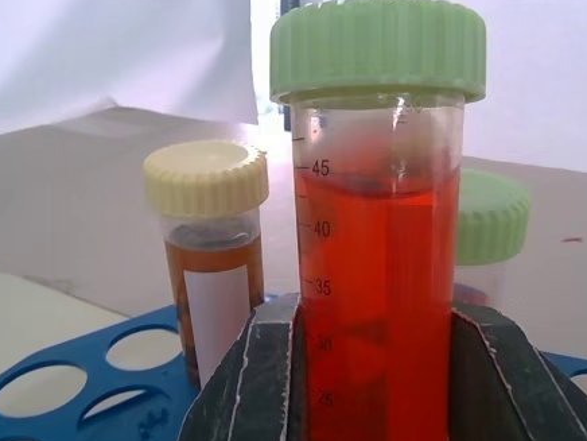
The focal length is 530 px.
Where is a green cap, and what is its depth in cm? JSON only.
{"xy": [356, 43], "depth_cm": 6.9}
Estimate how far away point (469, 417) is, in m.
0.078
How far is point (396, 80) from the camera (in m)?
0.069
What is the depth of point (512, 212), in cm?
12.5
